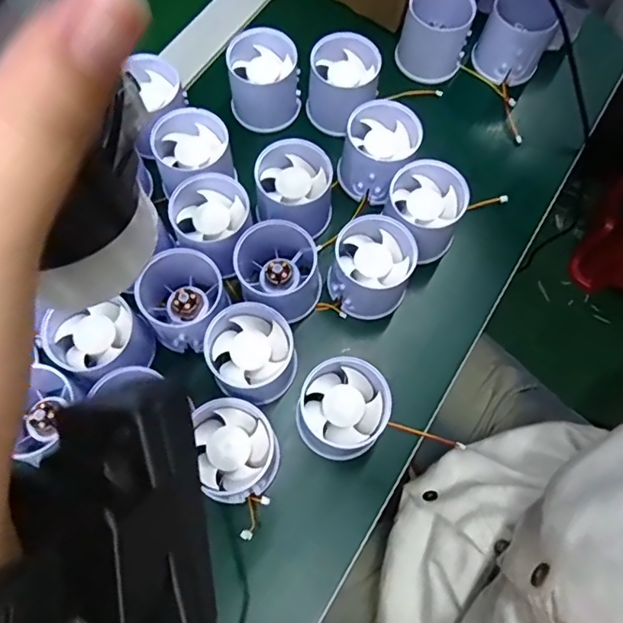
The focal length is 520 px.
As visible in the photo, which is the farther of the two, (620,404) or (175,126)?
(620,404)

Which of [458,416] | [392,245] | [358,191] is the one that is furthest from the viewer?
[458,416]

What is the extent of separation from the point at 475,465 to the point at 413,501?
2.47 inches

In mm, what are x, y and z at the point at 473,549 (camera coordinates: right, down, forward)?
(123, 181, 395)

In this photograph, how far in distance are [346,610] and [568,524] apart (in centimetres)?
26.7

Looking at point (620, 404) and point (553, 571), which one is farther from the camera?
point (620, 404)

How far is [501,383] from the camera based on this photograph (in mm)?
551

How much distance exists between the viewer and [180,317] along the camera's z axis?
336 mm

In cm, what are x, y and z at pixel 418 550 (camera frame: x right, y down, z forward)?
(8.6, 19.2, 41.7)

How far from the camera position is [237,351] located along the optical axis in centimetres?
31.2

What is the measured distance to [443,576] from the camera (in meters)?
0.398

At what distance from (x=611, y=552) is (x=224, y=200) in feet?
0.940

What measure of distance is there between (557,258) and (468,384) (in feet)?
2.670

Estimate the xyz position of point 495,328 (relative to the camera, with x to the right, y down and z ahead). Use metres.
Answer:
(0.459, 0.043, 1.294)

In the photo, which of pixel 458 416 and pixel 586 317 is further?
pixel 586 317

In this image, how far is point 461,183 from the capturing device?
1.137 feet

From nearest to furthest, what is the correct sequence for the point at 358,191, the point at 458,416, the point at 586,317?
the point at 358,191 → the point at 458,416 → the point at 586,317

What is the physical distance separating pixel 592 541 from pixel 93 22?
269 mm

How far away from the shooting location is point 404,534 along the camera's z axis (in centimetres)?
43.2

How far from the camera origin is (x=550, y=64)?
0.462 metres

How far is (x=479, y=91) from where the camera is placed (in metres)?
0.473

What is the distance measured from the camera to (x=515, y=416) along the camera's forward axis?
51.3 centimetres

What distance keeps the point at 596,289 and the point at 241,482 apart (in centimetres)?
111.6
